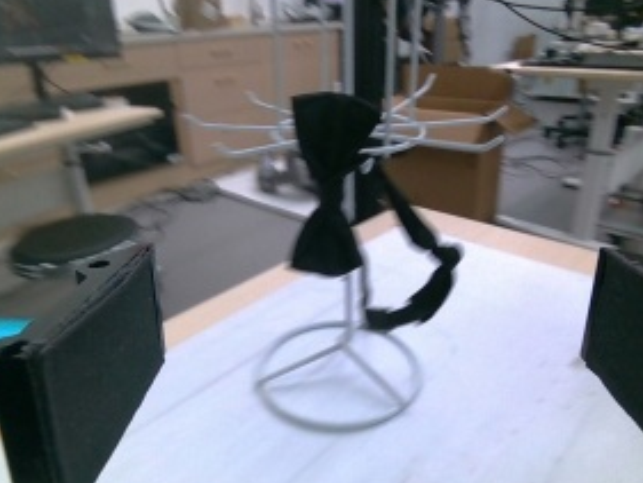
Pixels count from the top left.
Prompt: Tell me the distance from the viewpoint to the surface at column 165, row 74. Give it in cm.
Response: roughly 268.1 cm

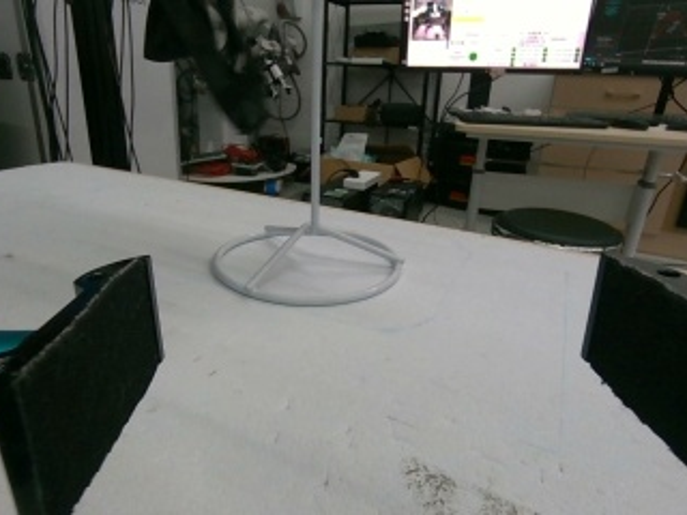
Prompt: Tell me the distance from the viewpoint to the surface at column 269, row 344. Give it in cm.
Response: roughly 24.4 cm

